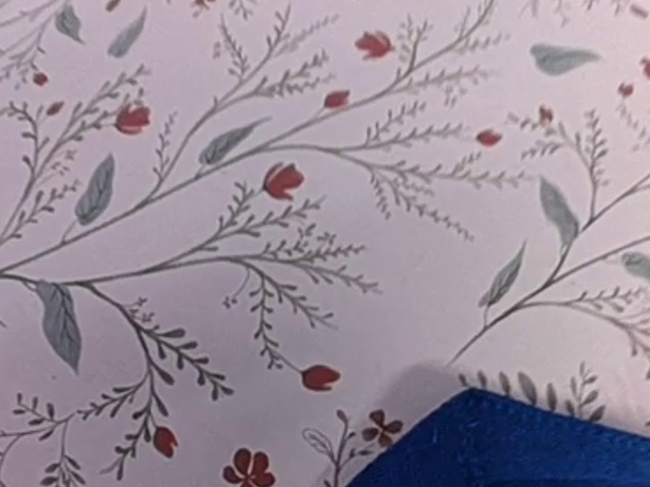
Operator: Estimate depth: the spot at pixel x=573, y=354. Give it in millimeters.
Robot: 188
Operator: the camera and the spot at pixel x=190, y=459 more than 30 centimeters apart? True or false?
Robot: false
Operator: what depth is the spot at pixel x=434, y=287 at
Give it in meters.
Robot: 0.202
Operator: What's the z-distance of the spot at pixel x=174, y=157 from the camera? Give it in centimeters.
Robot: 23.2
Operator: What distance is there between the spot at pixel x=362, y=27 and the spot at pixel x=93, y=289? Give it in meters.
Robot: 0.155
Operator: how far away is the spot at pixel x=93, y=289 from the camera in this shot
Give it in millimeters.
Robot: 213
